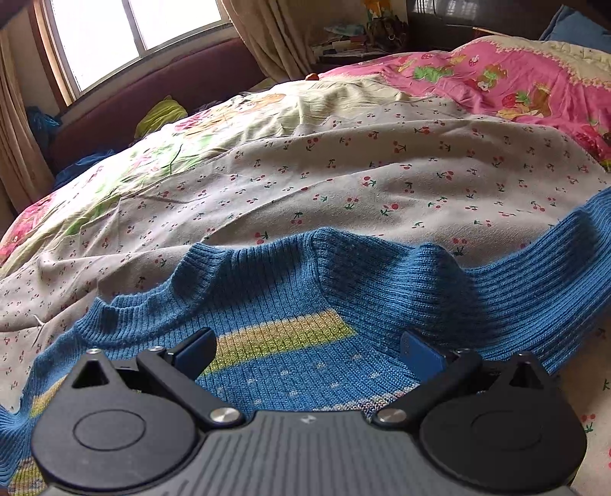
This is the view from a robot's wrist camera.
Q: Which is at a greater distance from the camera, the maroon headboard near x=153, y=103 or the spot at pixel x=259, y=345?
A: the maroon headboard near x=153, y=103
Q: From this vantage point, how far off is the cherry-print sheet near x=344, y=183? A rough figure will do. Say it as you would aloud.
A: twenty-six centimetres
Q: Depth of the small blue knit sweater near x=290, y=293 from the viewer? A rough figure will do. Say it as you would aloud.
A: eighteen centimetres
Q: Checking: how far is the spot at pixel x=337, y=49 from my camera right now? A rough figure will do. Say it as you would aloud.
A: one hundred twenty-five centimetres
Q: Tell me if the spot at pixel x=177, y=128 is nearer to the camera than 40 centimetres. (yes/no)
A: no
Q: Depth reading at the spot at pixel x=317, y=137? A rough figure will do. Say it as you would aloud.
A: thirty-one centimetres
